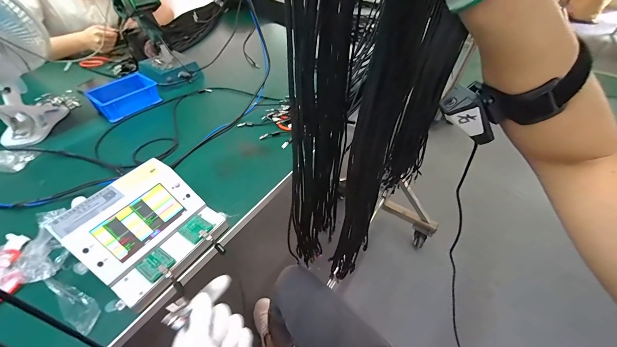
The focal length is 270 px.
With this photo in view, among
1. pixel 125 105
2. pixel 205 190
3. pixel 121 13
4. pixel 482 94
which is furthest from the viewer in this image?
pixel 121 13

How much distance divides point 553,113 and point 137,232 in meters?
0.51

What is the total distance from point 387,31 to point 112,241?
27.33 inches

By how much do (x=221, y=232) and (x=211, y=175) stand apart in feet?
0.54

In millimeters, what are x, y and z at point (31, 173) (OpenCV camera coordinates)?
(-560, 0, 540)

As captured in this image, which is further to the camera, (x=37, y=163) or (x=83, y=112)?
(x=83, y=112)

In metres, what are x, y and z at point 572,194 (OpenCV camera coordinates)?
(0.248, 0.019, 0.251)

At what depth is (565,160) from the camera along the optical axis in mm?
254

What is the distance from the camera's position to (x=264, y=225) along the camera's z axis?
3.460 ft

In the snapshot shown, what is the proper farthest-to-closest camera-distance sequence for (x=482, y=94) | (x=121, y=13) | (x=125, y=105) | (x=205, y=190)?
(x=121, y=13) → (x=125, y=105) → (x=205, y=190) → (x=482, y=94)

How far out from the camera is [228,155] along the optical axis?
60.6cm

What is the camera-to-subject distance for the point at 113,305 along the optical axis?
14.69 inches

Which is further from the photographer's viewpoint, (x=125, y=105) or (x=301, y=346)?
(x=125, y=105)

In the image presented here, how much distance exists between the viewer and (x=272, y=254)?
107.0 centimetres

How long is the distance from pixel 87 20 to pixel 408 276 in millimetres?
1664

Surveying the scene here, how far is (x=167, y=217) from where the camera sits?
1.395 feet

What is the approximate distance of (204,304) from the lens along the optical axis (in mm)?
317

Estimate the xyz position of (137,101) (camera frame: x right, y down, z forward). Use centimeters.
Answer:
(-44.3, -18.7, 69.3)

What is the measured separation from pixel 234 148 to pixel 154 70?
40.3cm

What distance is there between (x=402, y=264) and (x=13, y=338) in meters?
1.27

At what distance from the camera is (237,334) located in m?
0.31

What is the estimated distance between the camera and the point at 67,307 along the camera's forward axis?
364mm

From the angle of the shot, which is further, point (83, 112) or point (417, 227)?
point (417, 227)
